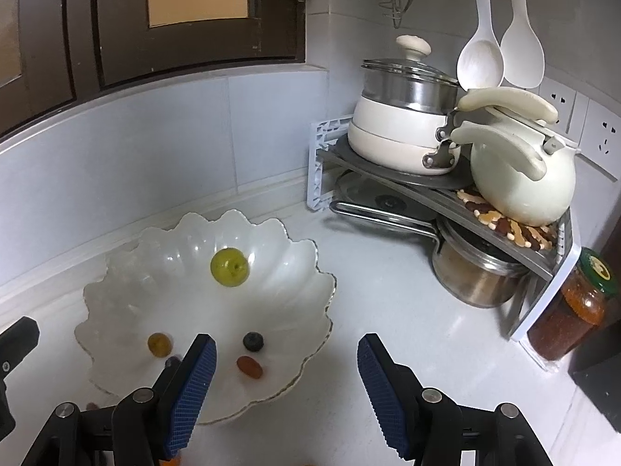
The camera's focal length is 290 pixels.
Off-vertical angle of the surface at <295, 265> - 36°
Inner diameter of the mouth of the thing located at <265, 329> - 26.4 cm
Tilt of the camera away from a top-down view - 54°
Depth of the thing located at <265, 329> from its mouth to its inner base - 5.9 cm
